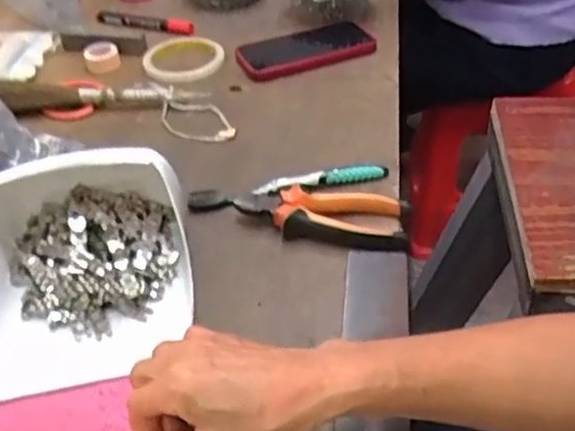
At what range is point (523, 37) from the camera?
1102 millimetres

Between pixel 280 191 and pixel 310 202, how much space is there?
0.034 m

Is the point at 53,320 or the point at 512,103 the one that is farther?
the point at 512,103

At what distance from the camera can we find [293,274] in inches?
21.07

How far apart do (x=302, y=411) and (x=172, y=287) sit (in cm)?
19.7

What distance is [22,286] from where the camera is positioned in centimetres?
52.0

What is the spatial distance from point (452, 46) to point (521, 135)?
49.2 centimetres

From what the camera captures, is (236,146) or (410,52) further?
(410,52)

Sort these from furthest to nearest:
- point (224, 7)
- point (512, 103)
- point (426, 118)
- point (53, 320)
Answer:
point (426, 118)
point (224, 7)
point (512, 103)
point (53, 320)

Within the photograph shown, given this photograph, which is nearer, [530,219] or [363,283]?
[363,283]

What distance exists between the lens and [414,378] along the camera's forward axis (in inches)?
14.00

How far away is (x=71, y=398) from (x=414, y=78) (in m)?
0.868

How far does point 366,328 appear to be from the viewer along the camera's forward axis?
0.477m

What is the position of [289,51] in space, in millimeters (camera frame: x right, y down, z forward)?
(3, -226, 881)

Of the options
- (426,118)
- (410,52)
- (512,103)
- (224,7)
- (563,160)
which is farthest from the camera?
(426,118)

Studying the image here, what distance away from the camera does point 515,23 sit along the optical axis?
1.088 meters

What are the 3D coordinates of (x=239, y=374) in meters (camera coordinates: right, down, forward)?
(-0.026, 0.087, 0.357)

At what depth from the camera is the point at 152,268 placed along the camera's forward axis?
1.693 ft

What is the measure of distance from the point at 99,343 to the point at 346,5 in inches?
21.64

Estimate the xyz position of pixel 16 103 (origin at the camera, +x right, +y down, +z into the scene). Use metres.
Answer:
(-0.288, -0.121, 0.721)

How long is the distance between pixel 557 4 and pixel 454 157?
47.4 cm

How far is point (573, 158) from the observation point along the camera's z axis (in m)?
0.658

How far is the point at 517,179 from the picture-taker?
2.099 ft
